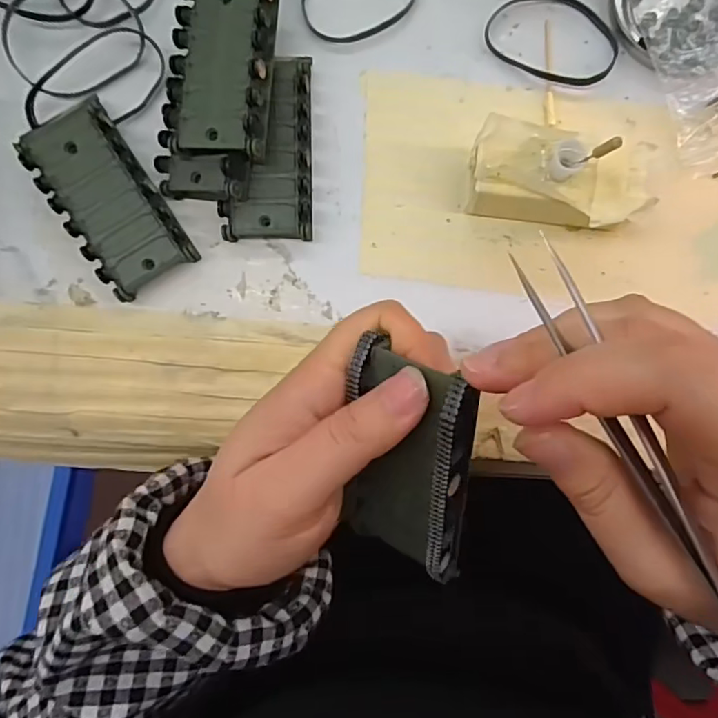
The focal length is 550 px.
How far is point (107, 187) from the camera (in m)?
0.259
